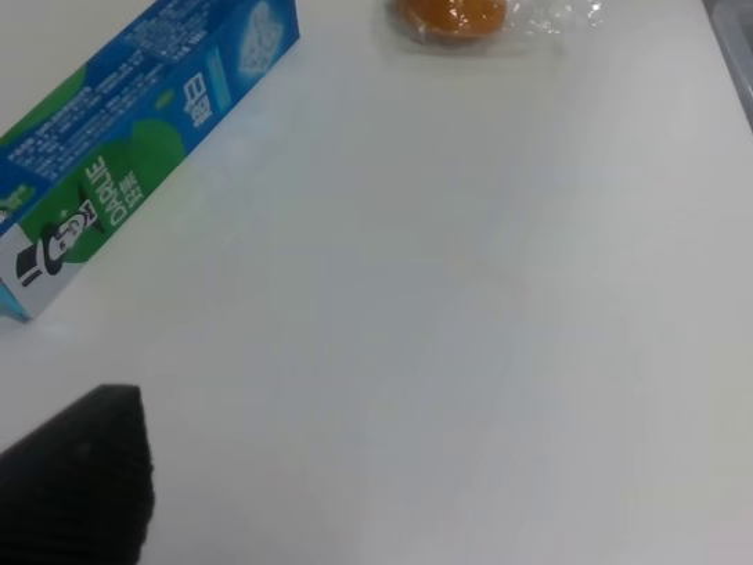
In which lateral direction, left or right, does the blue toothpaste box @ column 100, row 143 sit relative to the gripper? left
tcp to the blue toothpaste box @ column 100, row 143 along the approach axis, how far 0.291 m
